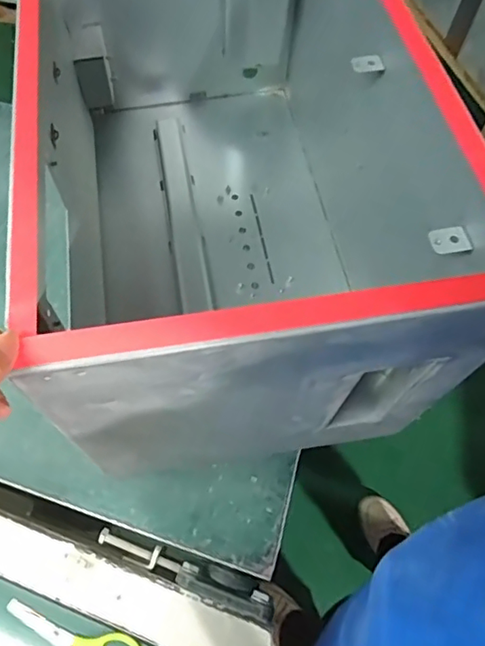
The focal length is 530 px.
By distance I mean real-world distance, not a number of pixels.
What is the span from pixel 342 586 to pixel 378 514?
164mm

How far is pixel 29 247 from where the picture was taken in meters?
0.30

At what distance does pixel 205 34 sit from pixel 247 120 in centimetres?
13.2

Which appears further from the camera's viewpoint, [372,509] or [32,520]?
[372,509]

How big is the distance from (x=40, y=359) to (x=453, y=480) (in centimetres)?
120.8

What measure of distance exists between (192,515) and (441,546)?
229 millimetres

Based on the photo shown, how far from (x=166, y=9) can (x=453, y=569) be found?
67.1 cm

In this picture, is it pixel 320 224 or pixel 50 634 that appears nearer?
pixel 50 634

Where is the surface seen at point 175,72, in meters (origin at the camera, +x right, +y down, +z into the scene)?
(-0.099, -0.367, 0.733)

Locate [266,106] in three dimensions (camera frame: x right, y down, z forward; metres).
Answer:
(0.035, -0.331, 0.780)

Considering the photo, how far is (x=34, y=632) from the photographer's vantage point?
47.7 cm

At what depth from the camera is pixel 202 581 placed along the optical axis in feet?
1.67

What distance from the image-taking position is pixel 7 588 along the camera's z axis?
49.7 cm

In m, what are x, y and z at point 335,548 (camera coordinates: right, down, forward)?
(0.191, 0.473, 1.194)

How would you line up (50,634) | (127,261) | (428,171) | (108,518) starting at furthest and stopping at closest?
(127,261) → (108,518) → (50,634) → (428,171)

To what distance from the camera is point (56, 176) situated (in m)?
0.43

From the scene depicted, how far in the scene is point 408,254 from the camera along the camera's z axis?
488mm

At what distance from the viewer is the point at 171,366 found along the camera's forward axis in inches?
11.51

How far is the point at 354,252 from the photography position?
0.60 metres

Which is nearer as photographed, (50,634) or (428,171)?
(428,171)

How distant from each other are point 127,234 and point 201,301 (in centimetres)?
14.0

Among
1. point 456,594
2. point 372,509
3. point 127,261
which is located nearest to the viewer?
point 456,594

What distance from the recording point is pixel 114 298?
0.60 m
